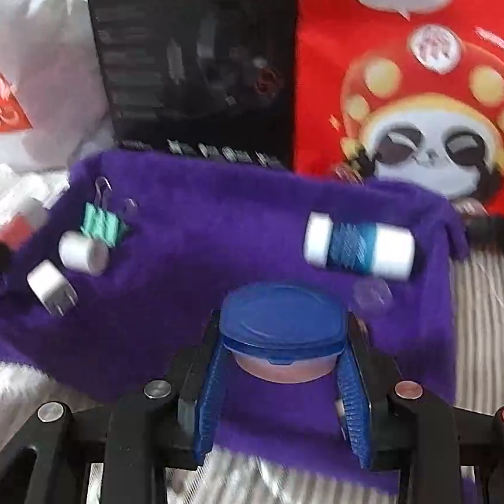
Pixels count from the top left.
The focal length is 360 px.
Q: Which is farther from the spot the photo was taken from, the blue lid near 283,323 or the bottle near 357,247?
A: The bottle.
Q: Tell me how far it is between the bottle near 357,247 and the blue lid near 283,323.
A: 15.5 cm.
